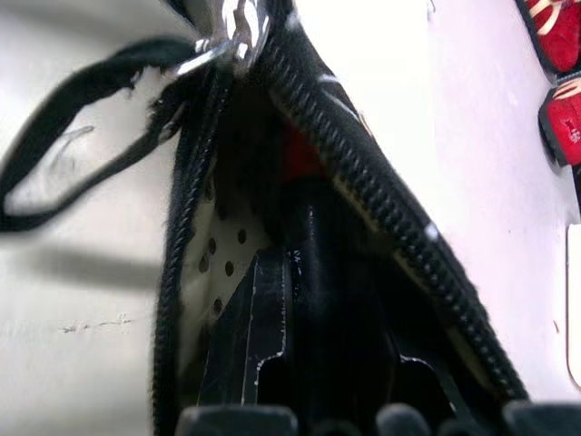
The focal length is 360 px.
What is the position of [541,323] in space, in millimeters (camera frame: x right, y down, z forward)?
(268, 111, 373)

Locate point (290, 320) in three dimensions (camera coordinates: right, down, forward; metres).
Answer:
(0.001, 0.018, 0.063)

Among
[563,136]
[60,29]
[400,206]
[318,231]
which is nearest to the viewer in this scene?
[400,206]

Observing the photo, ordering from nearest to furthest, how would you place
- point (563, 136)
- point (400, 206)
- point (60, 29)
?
point (400, 206) < point (60, 29) < point (563, 136)

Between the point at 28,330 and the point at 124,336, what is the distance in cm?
2.5

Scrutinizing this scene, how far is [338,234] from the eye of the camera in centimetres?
8.3

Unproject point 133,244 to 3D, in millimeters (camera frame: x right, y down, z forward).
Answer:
(-48, 8, 112)

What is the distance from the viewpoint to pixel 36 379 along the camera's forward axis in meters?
0.097

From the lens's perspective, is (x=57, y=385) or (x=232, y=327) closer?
(x=232, y=327)

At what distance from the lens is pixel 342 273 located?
0.078 meters

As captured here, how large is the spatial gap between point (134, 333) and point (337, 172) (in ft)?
0.283

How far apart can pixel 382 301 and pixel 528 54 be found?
2.090 feet

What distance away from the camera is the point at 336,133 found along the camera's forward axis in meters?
0.062

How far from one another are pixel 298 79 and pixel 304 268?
40 mm

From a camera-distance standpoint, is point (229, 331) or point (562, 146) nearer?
point (229, 331)

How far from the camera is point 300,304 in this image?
76 mm

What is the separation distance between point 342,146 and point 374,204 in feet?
0.037

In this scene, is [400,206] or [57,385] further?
[57,385]

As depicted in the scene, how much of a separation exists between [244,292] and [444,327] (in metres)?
0.037

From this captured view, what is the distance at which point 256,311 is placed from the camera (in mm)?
65

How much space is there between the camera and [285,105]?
0.064 metres

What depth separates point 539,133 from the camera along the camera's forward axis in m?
0.497

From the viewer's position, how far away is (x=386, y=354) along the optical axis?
0.199 feet
